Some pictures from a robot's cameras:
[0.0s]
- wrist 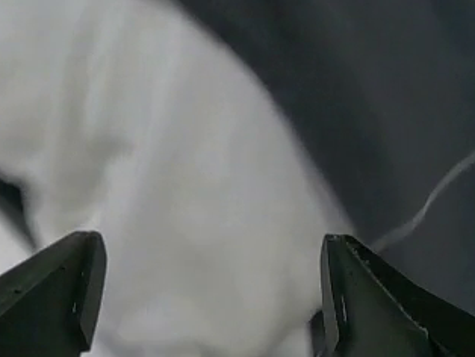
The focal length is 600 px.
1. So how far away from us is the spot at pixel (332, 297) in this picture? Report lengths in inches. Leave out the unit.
5.7
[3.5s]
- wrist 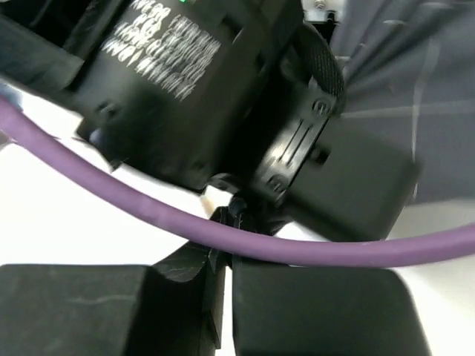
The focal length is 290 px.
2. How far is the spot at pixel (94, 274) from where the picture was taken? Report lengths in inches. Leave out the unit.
1.3
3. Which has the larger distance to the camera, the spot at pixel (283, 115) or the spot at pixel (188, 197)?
spot at pixel (188, 197)
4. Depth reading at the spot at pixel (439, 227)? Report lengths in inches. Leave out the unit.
13.4
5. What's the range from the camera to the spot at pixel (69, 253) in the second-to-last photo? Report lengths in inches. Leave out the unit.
5.1
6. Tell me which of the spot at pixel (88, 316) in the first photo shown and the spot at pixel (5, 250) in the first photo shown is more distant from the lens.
spot at pixel (5, 250) in the first photo shown
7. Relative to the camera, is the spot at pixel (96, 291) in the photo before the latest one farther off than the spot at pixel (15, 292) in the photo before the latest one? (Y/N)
Y.
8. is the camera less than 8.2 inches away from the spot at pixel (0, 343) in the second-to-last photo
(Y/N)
Y.
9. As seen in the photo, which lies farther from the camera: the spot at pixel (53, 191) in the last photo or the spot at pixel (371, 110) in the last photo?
spot at pixel (53, 191) in the last photo
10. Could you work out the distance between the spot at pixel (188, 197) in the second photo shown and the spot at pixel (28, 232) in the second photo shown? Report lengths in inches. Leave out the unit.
10.6
